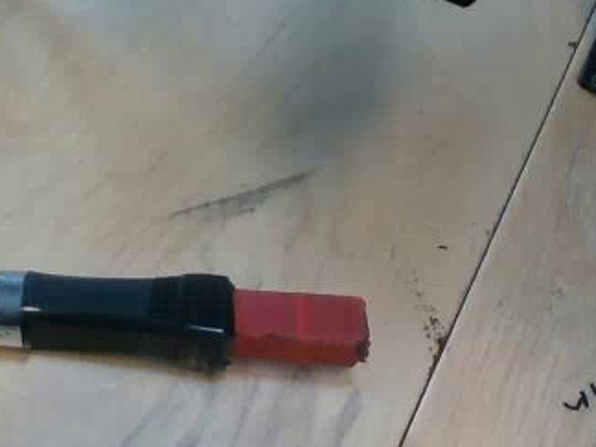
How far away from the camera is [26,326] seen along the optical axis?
363mm

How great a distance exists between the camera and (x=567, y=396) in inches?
16.23

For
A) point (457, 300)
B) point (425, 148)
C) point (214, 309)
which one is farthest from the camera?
point (425, 148)

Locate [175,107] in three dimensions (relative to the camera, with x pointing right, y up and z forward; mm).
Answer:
(-51, 48, 471)

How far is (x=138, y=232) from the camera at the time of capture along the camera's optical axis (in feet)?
1.387

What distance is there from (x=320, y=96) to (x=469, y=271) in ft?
0.348

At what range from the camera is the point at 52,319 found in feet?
1.190

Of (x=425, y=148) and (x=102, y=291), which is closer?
(x=102, y=291)

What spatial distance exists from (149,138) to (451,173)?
0.127 meters

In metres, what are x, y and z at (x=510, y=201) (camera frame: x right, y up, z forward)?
(0.087, 0.009, 0.474)

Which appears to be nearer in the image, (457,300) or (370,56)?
(457,300)

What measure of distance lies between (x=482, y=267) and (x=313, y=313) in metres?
0.094

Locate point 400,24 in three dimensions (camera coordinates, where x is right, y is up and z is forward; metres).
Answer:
(0.047, 0.091, 0.536)

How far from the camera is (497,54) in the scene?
1.759 feet

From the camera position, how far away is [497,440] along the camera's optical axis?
393mm

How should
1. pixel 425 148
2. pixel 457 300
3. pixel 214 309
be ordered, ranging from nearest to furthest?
pixel 214 309 → pixel 457 300 → pixel 425 148

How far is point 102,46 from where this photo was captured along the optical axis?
48.7cm

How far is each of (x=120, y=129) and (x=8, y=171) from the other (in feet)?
0.169

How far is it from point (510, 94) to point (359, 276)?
0.137 metres

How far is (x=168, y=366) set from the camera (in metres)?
0.384

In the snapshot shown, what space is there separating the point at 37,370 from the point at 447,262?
0.550 ft

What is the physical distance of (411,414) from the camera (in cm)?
39.3

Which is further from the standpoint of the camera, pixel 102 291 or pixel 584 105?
pixel 584 105
